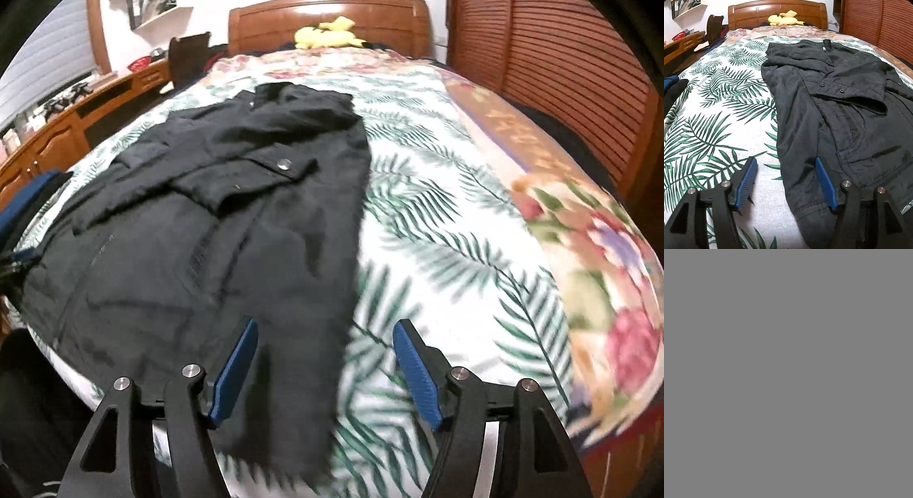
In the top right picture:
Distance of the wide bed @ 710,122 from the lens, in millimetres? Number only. 161
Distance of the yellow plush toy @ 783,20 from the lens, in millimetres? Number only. 1176
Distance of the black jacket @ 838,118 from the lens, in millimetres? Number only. 153
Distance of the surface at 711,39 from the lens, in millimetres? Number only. 811
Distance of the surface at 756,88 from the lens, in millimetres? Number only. 243
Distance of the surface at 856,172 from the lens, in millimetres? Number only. 96
